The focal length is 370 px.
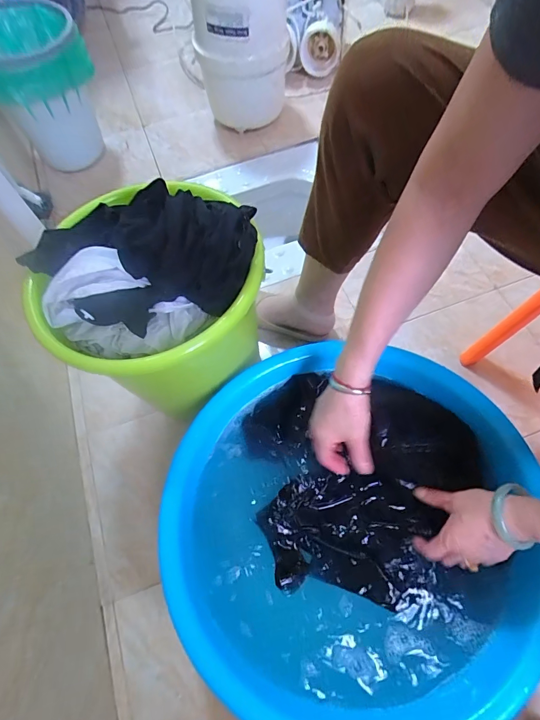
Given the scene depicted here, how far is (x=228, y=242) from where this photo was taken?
0.446 metres

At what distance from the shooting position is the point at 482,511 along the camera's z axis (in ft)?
1.274

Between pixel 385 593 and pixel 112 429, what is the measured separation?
0.548 metres

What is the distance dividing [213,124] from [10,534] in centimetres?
114.4

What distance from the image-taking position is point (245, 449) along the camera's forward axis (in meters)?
0.547

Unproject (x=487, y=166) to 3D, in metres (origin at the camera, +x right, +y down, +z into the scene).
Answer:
(0.174, -0.152, 0.304)

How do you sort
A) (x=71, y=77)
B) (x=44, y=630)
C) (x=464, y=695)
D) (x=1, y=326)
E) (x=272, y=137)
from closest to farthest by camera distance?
(x=464, y=695) < (x=44, y=630) < (x=1, y=326) < (x=71, y=77) < (x=272, y=137)

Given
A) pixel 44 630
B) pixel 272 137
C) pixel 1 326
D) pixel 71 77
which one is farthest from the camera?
pixel 272 137

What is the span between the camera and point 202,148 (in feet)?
3.608

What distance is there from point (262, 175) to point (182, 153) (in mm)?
238

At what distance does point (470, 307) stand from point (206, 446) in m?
0.608

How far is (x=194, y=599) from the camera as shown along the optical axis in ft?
1.454

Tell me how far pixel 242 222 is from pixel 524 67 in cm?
29.7

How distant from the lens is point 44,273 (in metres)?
0.523

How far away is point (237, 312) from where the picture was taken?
0.463 m

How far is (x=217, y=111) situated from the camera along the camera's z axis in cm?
106.2

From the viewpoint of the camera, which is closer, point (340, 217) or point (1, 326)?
point (340, 217)

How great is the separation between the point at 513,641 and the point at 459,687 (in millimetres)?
83

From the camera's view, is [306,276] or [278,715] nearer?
[278,715]

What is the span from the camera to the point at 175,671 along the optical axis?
0.539m

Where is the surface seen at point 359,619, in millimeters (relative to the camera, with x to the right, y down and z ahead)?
(114, 329, 437)

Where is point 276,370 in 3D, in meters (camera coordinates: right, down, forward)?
(0.012, 0.020, 0.571)

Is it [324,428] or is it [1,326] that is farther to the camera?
[1,326]
